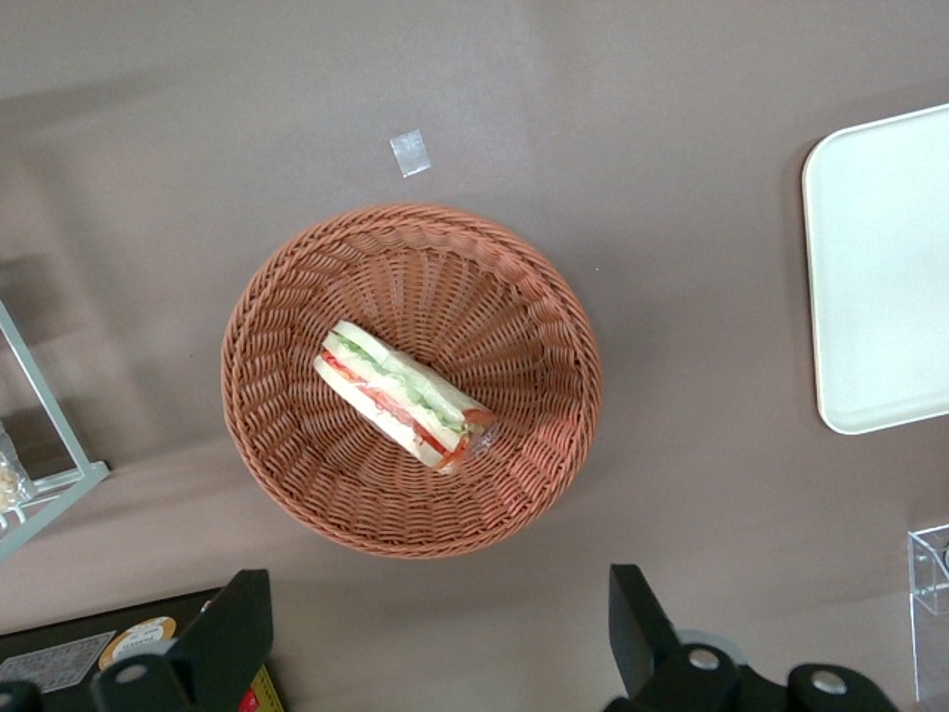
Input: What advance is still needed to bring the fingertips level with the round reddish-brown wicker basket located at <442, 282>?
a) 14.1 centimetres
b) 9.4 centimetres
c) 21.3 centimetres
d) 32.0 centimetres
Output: d) 32.0 centimetres
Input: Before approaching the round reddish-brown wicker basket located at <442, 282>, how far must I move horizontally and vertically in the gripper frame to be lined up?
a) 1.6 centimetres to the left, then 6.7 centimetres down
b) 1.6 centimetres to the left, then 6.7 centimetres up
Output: b) 1.6 centimetres to the left, then 6.7 centimetres up
